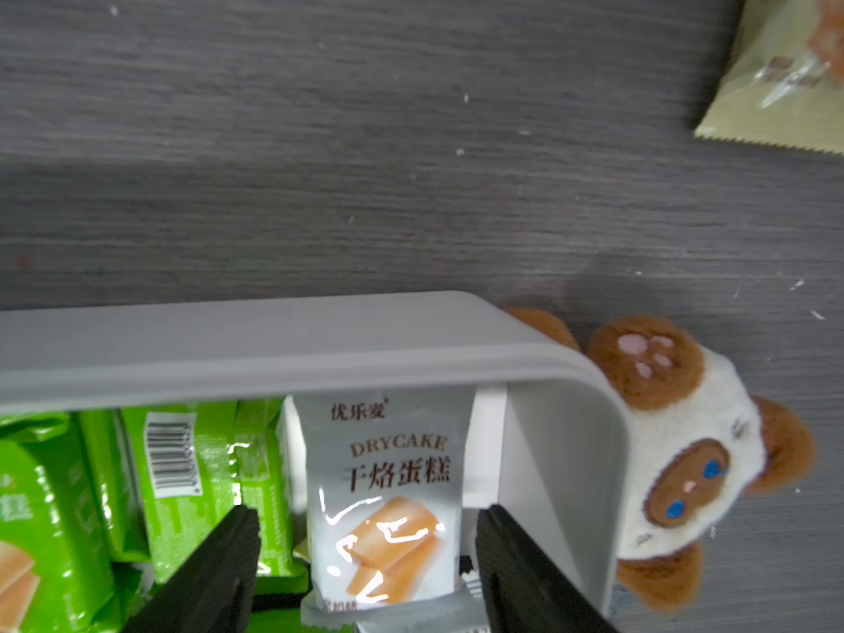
**Relative to where the hand is now, is the brown-and-white plush toy left or right?**
right

**I need the approach-axis distance from the fingertips to the brown-and-white plush toy.**
0.6 inches

**Tell me the gap between the fingertips and the upright white packet.**
0.3 inches

